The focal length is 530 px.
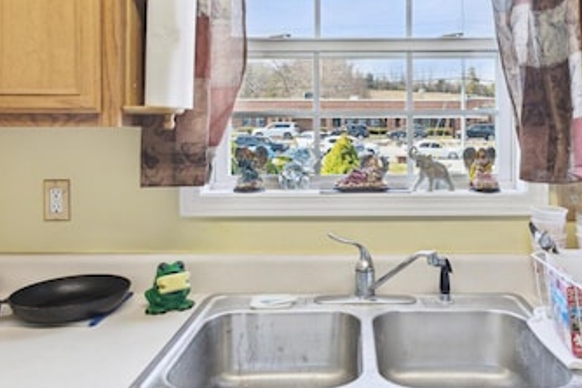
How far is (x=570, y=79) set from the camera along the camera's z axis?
4.25ft

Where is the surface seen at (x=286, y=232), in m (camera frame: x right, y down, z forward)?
(0.00, 0.11, 1.59)

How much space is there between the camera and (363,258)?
1446 millimetres

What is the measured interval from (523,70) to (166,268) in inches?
43.4

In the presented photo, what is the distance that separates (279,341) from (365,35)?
95cm

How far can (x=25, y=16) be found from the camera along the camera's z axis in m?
1.23

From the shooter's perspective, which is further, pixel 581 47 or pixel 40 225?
pixel 40 225

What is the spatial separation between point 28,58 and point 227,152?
624mm

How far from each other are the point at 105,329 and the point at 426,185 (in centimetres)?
96

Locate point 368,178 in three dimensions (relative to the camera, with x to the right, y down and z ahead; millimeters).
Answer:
(246, -52, 1614)

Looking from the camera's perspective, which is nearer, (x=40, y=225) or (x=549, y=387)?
(x=549, y=387)

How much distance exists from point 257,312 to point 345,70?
784 mm

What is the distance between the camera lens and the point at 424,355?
140cm

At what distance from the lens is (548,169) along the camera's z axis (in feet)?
4.49

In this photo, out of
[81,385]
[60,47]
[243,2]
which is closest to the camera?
[81,385]

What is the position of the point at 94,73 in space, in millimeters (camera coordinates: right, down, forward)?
(-434, -276, 1234)

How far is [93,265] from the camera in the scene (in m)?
1.60

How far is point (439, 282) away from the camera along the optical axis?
147cm

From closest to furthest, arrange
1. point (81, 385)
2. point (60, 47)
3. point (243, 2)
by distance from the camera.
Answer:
point (81, 385), point (60, 47), point (243, 2)

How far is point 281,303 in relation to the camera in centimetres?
144

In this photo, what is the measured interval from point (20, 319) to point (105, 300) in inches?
7.6

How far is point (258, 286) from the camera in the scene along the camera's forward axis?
61.5 inches
